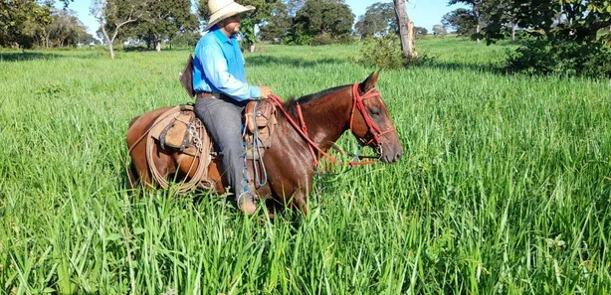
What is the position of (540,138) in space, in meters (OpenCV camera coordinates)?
(2.57, -0.10, 4.50)

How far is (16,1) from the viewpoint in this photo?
21.1 metres

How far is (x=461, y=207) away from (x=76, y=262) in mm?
2431

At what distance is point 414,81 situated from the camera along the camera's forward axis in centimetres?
971

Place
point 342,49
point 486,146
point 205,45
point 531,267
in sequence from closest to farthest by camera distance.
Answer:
point 531,267 < point 205,45 < point 486,146 < point 342,49

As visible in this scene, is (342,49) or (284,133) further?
(342,49)

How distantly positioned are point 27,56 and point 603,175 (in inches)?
1174

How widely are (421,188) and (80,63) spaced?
20301mm

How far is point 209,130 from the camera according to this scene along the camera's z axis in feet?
10.4

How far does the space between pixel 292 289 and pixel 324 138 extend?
4.34ft

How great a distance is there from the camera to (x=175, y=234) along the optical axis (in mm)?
2443

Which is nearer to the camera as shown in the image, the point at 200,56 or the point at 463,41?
the point at 200,56

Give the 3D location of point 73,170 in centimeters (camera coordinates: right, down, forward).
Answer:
(-210, 21, 374)

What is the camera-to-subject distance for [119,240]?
2.39 m

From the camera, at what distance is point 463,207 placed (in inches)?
110

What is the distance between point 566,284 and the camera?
1.88m

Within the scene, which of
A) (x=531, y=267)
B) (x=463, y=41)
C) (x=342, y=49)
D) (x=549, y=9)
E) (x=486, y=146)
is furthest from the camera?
(x=463, y=41)

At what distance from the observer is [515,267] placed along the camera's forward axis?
2.24 meters

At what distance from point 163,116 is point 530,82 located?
822 centimetres

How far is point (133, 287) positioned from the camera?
1.92 meters

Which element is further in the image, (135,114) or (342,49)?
(342,49)

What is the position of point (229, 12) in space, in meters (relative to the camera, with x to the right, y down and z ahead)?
(-0.57, -1.02, 3.12)

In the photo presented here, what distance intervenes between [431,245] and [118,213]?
2.03 m
